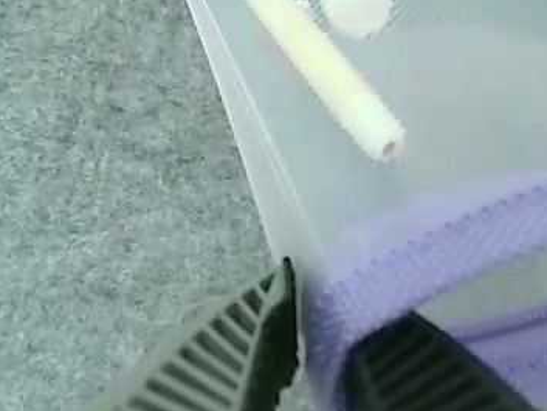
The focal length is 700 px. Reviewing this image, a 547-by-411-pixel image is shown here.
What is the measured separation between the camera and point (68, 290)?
0.888 feet

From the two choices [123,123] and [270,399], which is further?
[123,123]

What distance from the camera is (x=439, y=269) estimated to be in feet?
0.330

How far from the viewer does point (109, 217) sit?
0.885 feet

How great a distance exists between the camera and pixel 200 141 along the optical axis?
270mm

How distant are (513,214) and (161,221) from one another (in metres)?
0.187

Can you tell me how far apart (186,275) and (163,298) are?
12 millimetres

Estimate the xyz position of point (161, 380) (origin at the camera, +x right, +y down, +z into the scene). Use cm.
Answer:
(-1.5, 2.4, 9.9)

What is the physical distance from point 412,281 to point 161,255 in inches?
7.15

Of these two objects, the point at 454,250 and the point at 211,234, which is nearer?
the point at 454,250

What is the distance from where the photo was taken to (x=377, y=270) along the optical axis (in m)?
0.103

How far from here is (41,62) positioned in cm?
26.4

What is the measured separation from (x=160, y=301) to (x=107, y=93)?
0.262 ft

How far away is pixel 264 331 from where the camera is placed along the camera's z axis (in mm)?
108

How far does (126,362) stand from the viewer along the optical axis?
10.77 inches

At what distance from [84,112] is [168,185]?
0.131 feet

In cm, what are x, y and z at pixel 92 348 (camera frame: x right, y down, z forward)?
(-6.6, 5.2, 27.3)

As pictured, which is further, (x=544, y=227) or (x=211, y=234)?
(x=211, y=234)

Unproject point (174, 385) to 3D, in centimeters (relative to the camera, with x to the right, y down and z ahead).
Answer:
(-1.3, 2.4, 9.8)

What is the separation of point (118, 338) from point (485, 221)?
0.199 metres

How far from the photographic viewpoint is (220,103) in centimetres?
26.9
